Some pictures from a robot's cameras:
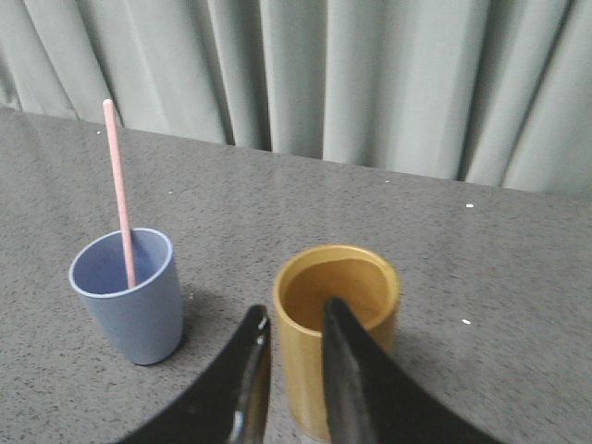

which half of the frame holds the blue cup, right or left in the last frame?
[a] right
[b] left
[b] left

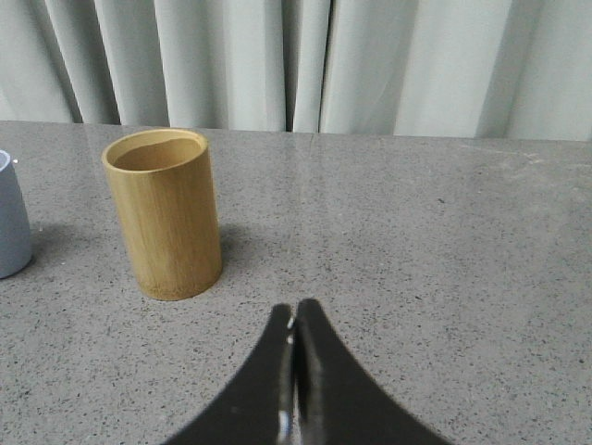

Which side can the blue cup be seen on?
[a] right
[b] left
[b] left

